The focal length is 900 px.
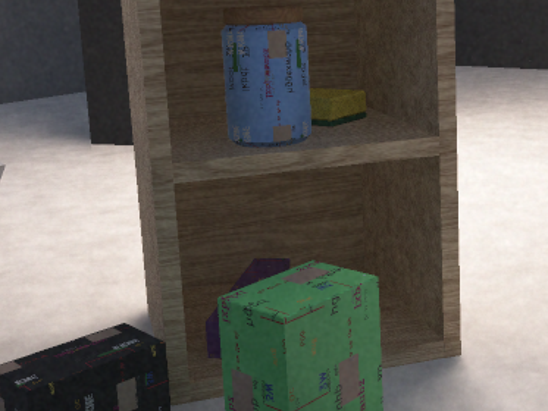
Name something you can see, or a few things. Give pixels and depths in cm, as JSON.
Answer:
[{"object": "jar", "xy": [266, 75], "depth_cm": 80.0}, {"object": "box", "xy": [81, 385], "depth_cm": 74.8}]

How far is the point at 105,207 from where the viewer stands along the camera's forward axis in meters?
1.547

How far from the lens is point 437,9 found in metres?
0.796

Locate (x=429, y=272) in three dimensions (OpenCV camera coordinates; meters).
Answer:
(0.156, 0.067, 0.893)

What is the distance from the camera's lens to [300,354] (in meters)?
0.607

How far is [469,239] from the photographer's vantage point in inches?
48.88

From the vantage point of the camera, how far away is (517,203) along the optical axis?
1.410 m

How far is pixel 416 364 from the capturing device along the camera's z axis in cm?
87.3

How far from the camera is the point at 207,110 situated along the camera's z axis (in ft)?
3.364

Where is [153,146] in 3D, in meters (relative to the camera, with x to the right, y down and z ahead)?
(-0.102, -0.051, 0.771)

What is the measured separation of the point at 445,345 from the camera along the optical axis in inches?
34.61
